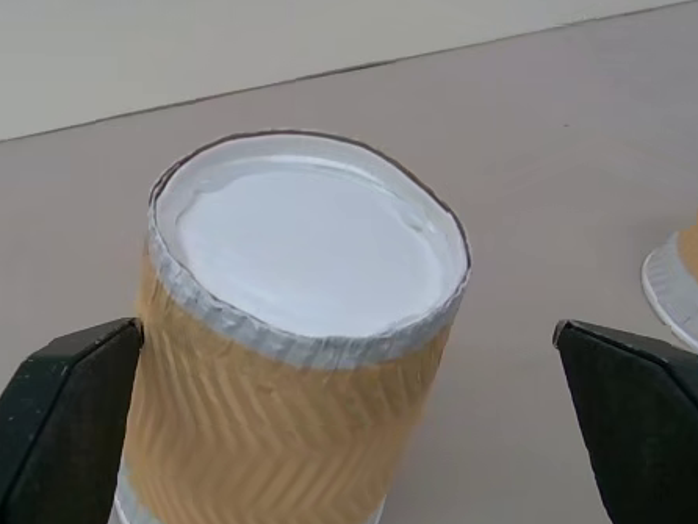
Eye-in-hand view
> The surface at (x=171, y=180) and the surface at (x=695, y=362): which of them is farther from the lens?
The surface at (x=171, y=180)
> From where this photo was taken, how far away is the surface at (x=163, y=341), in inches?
3.7 in
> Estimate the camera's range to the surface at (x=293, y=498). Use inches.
4.2 in
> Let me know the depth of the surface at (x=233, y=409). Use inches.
3.7 in
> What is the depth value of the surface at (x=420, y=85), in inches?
12.5 in
